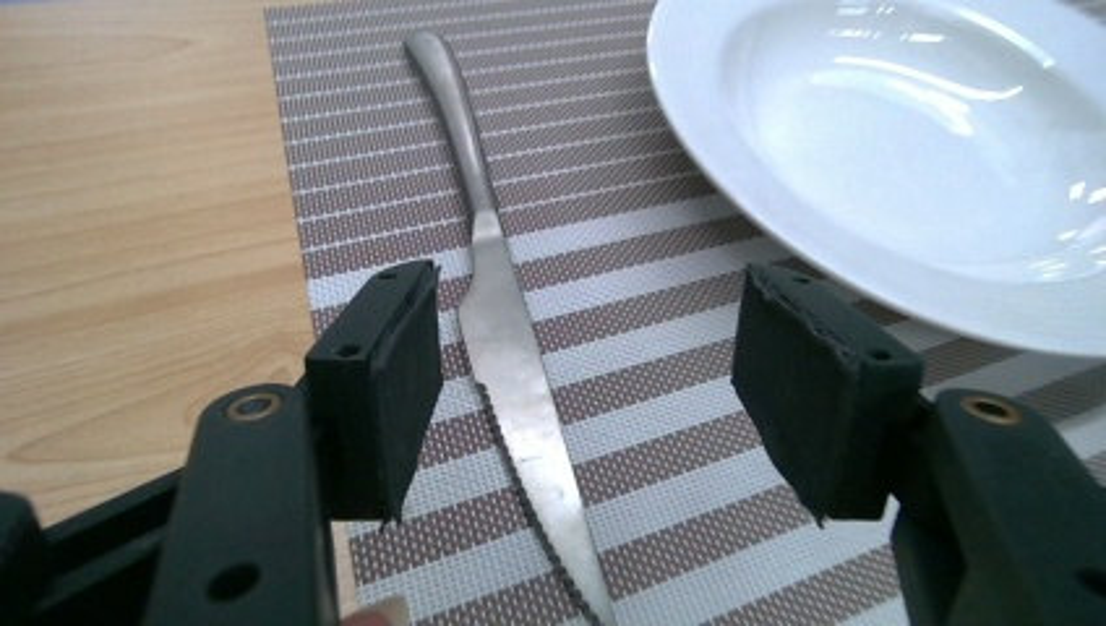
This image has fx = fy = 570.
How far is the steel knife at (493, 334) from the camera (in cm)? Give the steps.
Real span: about 2.0 cm
Edge pixels: (466, 343), (531, 324)
Span in the image = sqrt((531 - 466)^2 + (343 - 324)^2) = 68 px
Distance = focal length * real span / span in the image = 570 * 2.0 / 68 = 16.8 cm
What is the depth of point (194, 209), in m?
0.19
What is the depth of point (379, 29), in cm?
24.6
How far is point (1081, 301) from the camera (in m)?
0.16
